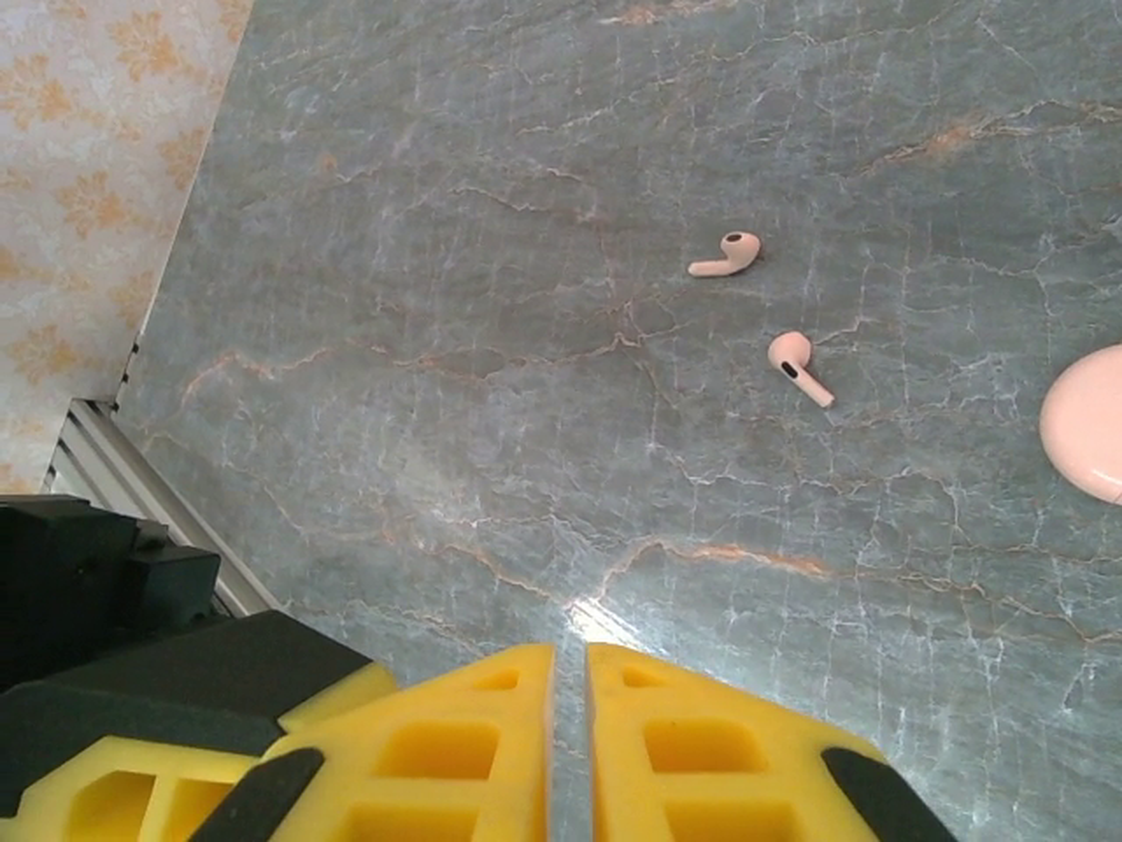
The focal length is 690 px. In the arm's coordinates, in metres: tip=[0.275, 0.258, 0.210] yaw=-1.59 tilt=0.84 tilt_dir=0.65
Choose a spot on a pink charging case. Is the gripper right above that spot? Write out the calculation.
Pink charging case: pixel (1080, 413)
Going straight down, the gripper lands at: (867, 584)
Offset right in the picture ≈ 0.069 m
Offset up in the picture ≈ 0.054 m
Picture right, in the arm's axes = (cos(yaw), sin(yaw)) = (cos(-1.59), sin(-1.59)) = (-0.019, -1.000)
Picture up, in the arm's axes = (-sin(yaw), cos(yaw)) = (1.000, -0.019)
Move = offset right × picture right + offset up × picture up = 0.069 × (-0.019, -1.000) + 0.054 × (1.000, -0.019) = (0.053, -0.070) m
Target = tip + move = (0.275, 0.258) + (0.053, -0.070) = (0.328, 0.188) m
Length of the move = √(0.053² + (-0.070)²) = 0.088 m
Lined up (within 0.02 m)? 0.088 ≥ 0.02, so no
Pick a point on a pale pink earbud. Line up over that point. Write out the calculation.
Pale pink earbud: pixel (742, 246)
Going straight down, the gripper lands at: (867, 584)
Offset right in the picture ≈ -0.036 m
Offset up in the picture ≈ 0.134 m
Picture right, in the arm's axes = (cos(yaw), sin(yaw)) = (cos(-1.59), sin(-1.59)) = (-0.019, -1.000)
Picture up, in the arm's axes = (-sin(yaw), cos(yaw)) = (1.000, -0.019)
Move = offset right × picture right + offset up × picture up = -0.036 × (-0.019, -1.000) + 0.134 × (1.000, -0.019) = (0.135, 0.033) m
Target = tip + move = (0.275, 0.258) + (0.135, 0.033) = (0.410, 0.291) m
Length of the move = √(0.135² + 0.033²) = 0.139 m
Lined up before the move (within 0.02 m)? 0.139 ≥ 0.02, so no
